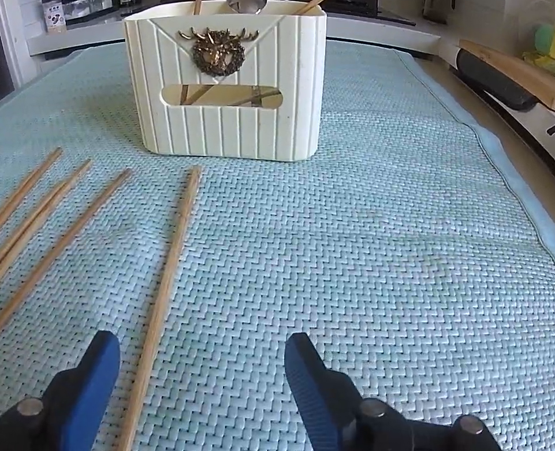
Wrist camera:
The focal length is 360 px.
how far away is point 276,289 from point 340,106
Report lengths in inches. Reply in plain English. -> Just about 11.6 in.
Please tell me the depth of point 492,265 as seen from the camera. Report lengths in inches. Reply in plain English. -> Roughly 8.7 in.
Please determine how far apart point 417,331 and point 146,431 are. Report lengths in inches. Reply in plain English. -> Looks like 5.8 in.
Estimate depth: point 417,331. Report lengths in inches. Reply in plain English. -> Depth: 7.1 in.
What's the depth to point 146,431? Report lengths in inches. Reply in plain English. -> 5.0 in or so.
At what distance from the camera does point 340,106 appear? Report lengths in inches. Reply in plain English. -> Depth: 16.3 in.
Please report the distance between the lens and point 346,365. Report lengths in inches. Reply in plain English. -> Roughly 6.4 in.
